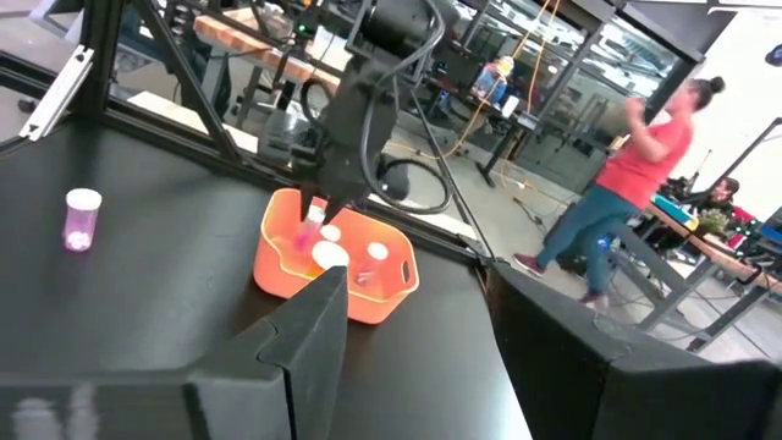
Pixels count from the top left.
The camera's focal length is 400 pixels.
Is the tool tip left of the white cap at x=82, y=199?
nope

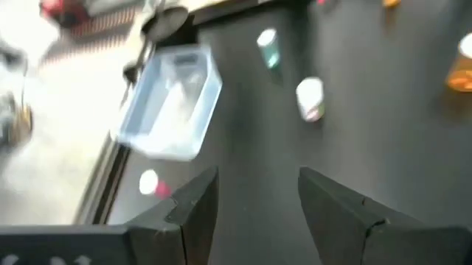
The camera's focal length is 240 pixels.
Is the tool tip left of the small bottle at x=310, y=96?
yep

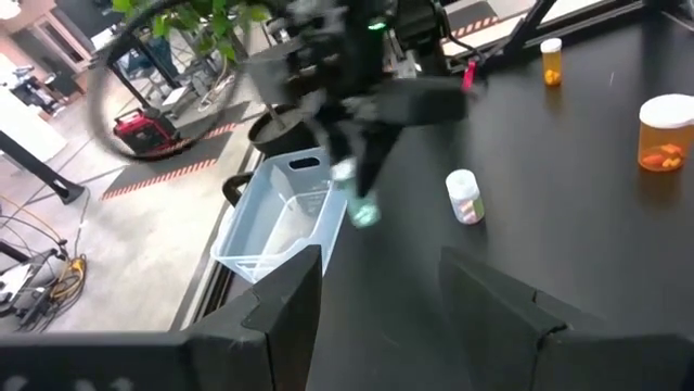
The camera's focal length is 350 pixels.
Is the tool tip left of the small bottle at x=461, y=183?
yep

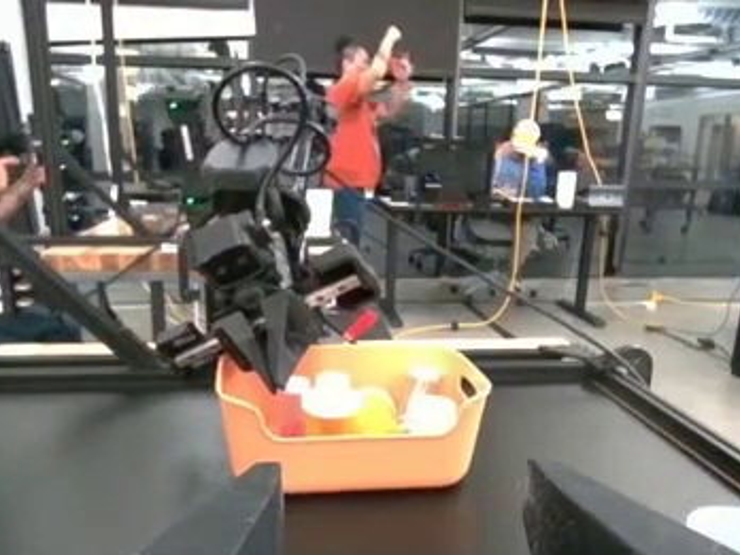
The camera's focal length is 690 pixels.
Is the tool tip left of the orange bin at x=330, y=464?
nope

